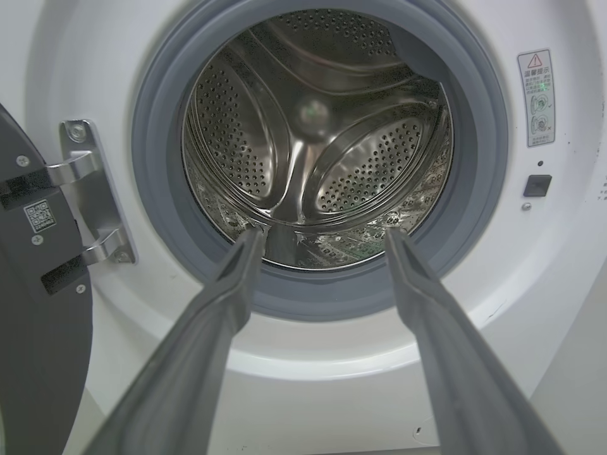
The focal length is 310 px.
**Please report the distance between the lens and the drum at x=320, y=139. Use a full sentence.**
The drum at x=320, y=139 sits 0.641 m from the camera.

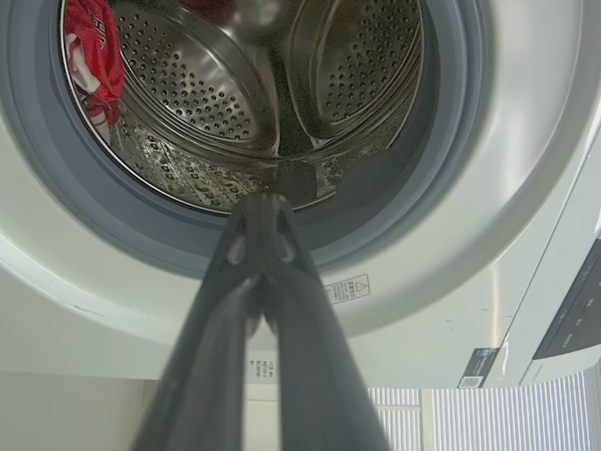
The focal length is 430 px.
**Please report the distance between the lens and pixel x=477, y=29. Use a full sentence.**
Pixel x=477, y=29 sits 0.264 m from the camera.

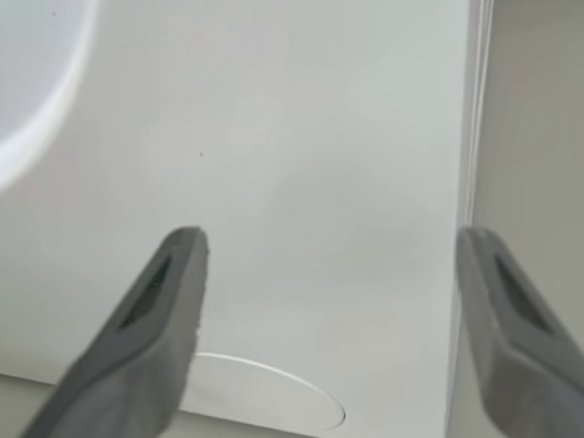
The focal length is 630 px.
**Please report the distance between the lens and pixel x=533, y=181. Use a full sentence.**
Pixel x=533, y=181 sits 0.555 m from the camera.

